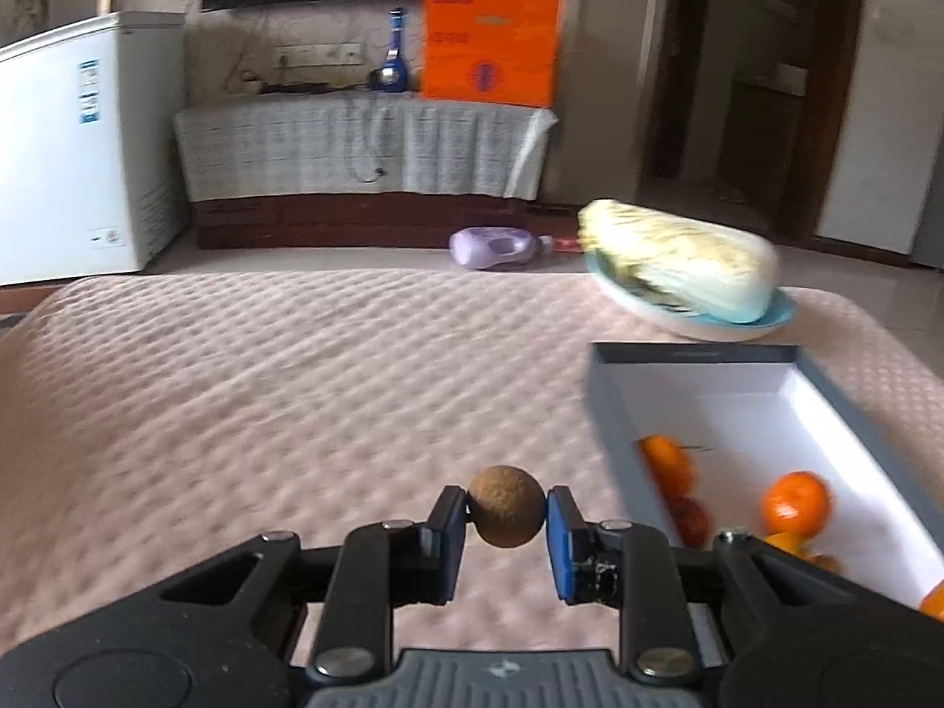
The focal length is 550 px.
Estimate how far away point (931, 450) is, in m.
0.35
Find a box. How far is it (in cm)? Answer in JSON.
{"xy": [741, 411], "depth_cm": 36.7}
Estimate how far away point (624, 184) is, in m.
2.12
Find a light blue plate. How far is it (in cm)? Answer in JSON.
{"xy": [783, 313], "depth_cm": 46.3}
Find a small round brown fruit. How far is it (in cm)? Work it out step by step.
Position in the image: (506, 504)
Endpoints: (506, 465), (506, 548)
Size in pixels = 548 - 465 = 83 px
Real size ~ 2.3 cm
Distance from the camera = focal length * real size / size in pixels = 550 * 2.3 / 83 = 15.2 cm
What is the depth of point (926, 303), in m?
2.14
